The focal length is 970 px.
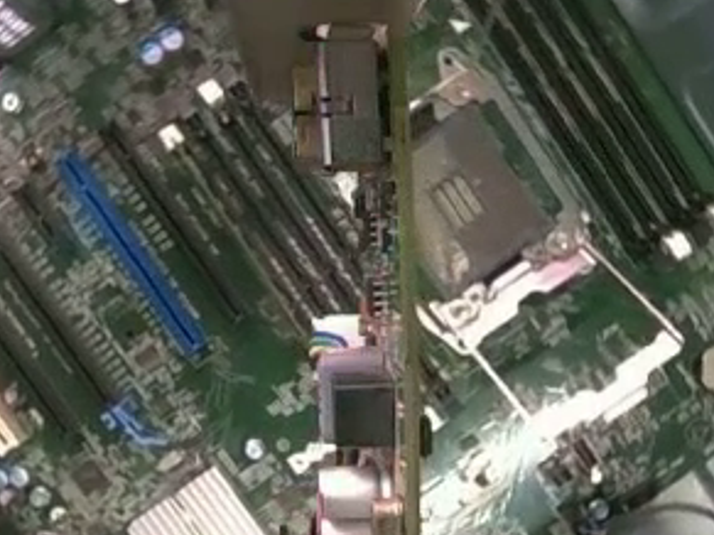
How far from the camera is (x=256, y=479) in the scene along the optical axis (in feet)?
1.25

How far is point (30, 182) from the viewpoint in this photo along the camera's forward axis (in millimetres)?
373

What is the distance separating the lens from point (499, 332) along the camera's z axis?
379 mm

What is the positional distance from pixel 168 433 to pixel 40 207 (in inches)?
4.01

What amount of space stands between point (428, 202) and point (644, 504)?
149mm

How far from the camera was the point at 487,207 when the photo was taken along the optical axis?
38.3 cm

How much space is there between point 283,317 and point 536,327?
100 mm

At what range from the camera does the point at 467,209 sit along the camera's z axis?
0.38 metres

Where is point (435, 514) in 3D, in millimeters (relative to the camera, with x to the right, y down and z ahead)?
(31, 99, 385)

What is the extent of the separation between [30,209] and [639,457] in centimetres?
25.8

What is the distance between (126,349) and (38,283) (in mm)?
43

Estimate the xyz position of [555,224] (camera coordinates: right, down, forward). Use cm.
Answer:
(7.7, -1.6, 38.4)

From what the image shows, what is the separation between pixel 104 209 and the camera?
0.37 m

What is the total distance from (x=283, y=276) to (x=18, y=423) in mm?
120

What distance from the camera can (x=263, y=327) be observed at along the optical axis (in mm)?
380

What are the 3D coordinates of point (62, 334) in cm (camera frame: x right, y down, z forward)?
(-11.4, 2.6, 36.7)

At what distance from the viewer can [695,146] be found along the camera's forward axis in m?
0.39

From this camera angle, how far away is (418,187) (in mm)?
381
